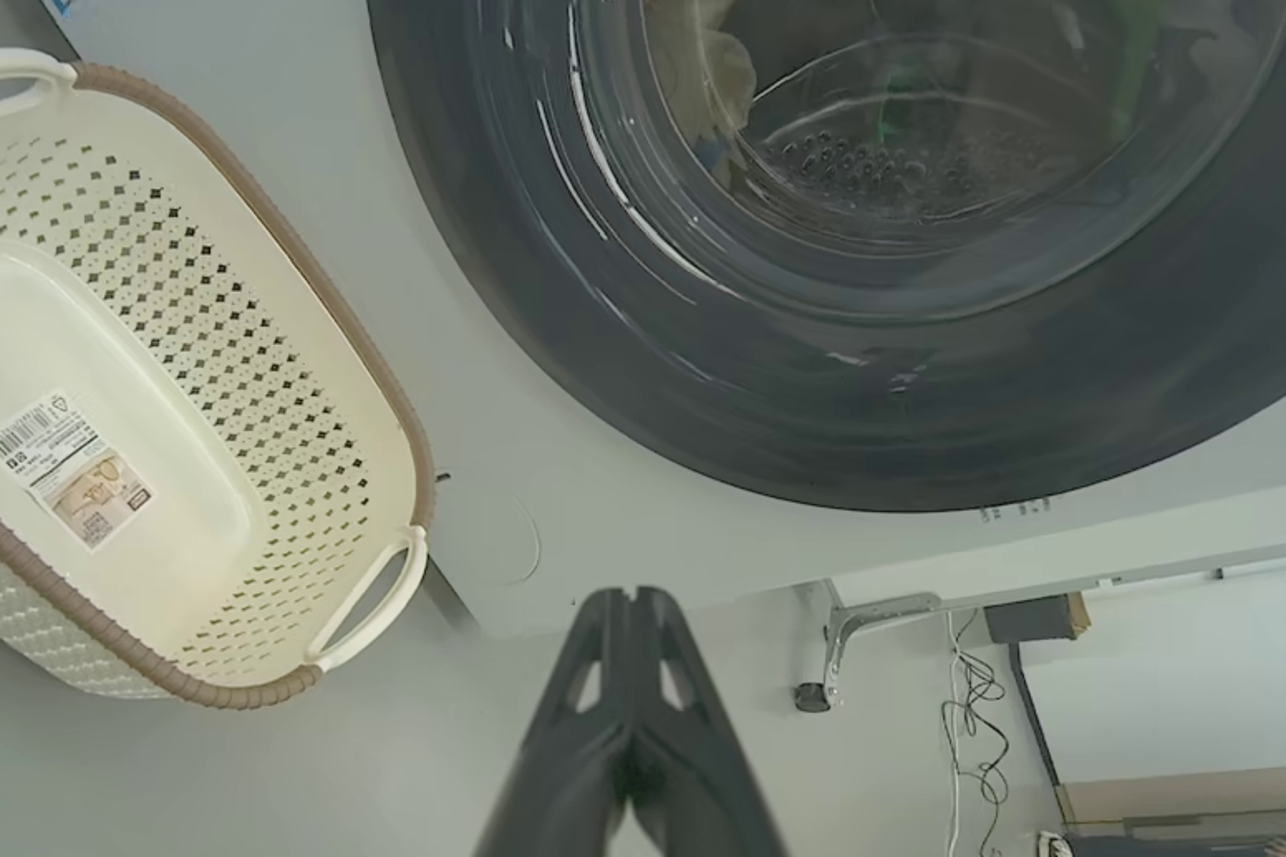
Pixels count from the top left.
1. Estimate the offset from the camera to the white sticker in centimeters, expressed along x right, y down, z forward.
(-32.5, -2.6, 45.2)
